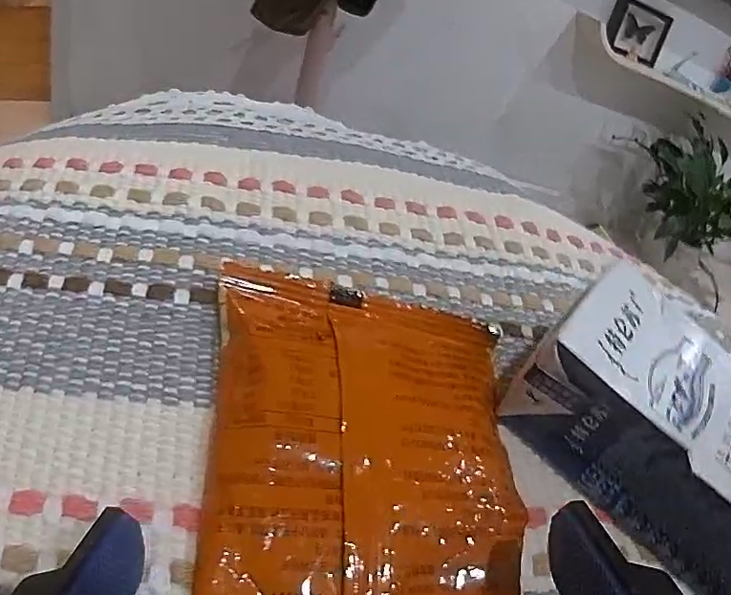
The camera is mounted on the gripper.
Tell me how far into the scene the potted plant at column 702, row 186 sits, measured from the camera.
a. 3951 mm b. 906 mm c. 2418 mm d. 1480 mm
d
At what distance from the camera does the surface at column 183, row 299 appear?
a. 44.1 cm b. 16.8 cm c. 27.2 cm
b
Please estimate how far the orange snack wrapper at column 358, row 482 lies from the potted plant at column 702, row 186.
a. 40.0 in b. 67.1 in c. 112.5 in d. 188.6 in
b
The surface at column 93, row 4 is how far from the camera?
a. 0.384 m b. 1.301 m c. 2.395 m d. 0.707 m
b
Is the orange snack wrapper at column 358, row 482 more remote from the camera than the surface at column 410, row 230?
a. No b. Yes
a
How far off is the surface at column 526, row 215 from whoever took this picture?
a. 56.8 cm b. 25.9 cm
b
